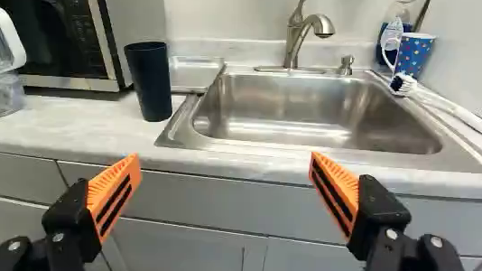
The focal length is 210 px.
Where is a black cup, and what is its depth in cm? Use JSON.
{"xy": [147, 58], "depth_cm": 42.8}
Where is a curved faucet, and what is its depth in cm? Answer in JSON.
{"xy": [298, 26], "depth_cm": 70.6}
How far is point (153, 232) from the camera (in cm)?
46.9
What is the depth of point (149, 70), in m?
0.443
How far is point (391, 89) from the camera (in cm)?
61.4
